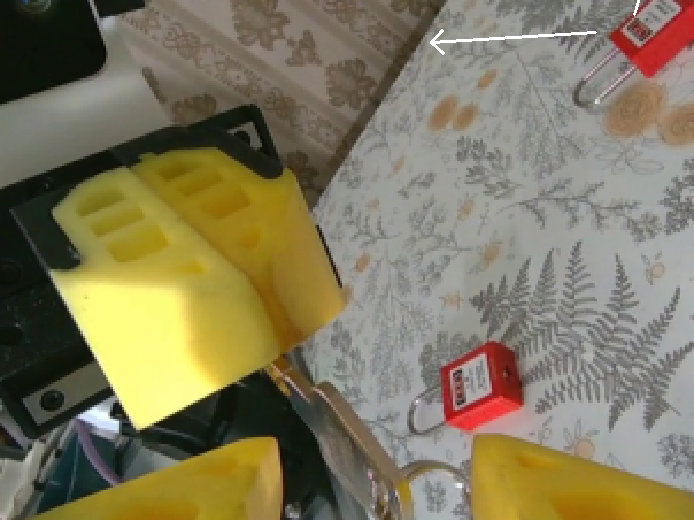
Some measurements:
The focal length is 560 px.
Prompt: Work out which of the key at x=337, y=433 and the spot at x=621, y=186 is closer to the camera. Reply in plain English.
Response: Looks like the key at x=337, y=433.

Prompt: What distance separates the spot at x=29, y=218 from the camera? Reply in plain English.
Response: It's about 11.7 cm away.

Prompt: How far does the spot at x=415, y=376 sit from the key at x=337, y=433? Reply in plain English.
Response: It comes to 32.5 cm.

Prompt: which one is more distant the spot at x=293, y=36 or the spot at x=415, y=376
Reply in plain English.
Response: Farther: the spot at x=293, y=36

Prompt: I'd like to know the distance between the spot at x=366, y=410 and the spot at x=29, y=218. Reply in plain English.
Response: About 35.5 cm, straight-line.

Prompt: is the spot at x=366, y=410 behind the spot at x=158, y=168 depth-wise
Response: yes

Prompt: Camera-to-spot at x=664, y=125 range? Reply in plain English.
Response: About 31.8 cm.

